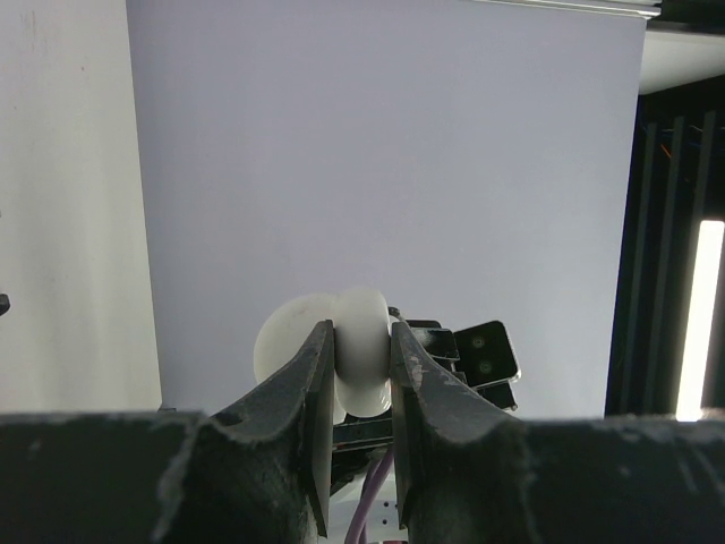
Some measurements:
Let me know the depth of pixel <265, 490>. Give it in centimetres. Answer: 4.4 centimetres
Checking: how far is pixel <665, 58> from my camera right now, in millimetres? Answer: 1489 millimetres
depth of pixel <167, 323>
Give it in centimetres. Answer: 75.5 centimetres
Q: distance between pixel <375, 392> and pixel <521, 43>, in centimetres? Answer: 85.9 centimetres
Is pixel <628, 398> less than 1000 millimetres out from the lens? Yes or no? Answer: No
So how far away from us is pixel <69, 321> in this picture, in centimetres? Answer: 40.0 centimetres
